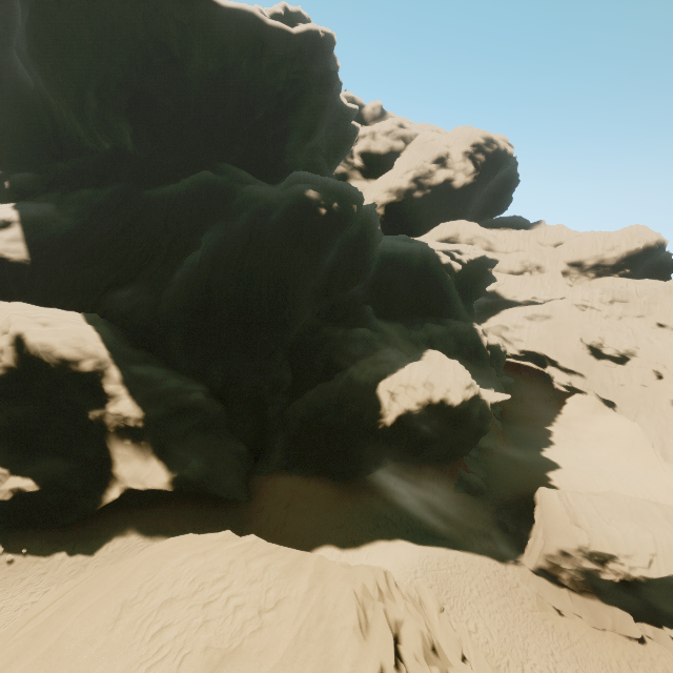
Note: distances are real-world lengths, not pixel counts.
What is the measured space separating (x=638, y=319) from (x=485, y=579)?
5242 cm

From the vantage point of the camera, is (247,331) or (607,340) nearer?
(247,331)

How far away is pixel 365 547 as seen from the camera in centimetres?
2269

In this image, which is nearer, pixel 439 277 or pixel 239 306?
pixel 239 306

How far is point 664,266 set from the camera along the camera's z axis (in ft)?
235

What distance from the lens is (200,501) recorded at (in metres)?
24.7

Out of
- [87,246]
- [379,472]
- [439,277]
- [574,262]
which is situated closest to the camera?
[379,472]

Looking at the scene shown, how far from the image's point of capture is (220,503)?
82.4 ft

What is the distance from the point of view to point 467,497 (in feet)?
96.4

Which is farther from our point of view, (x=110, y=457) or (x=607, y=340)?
(x=607, y=340)

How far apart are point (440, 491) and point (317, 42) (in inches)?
2186

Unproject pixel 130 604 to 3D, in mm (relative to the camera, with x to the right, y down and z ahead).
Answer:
(-4775, 6216, 7816)

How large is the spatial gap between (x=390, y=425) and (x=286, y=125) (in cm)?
3914

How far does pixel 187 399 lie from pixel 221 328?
775 cm

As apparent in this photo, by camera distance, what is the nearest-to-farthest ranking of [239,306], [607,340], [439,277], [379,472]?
[379,472], [239,306], [439,277], [607,340]

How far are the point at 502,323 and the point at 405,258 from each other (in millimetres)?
31299

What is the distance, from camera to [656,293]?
52469mm

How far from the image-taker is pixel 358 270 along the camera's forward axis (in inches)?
1468

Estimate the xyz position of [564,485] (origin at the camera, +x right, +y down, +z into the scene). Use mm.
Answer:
(22136, 14468, 32719)

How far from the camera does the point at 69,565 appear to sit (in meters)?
19.3

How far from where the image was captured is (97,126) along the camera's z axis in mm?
38000

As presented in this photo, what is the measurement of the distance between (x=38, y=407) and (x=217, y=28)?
42.1m

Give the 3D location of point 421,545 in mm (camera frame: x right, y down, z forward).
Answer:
(5920, 14597, 23531)
